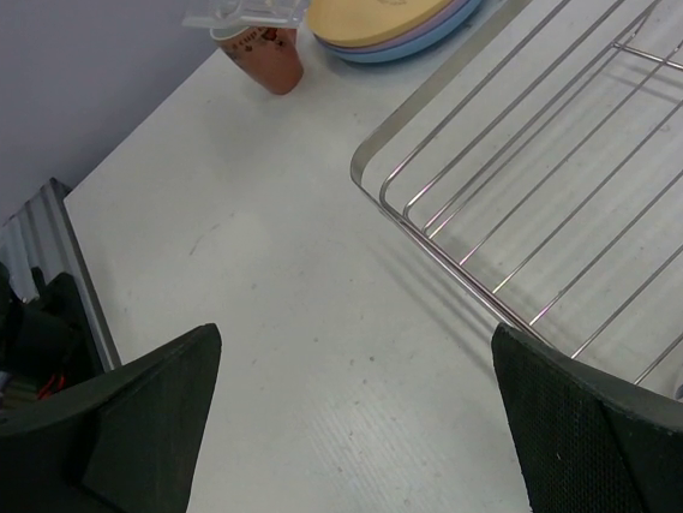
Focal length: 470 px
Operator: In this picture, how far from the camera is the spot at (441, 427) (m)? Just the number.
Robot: 0.292
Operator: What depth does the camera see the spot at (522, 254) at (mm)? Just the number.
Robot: 318
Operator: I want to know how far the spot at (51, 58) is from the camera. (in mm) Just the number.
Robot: 572
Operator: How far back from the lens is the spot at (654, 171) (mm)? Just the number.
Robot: 302
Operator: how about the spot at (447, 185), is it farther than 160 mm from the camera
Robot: Yes
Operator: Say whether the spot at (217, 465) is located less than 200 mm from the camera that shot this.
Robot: No
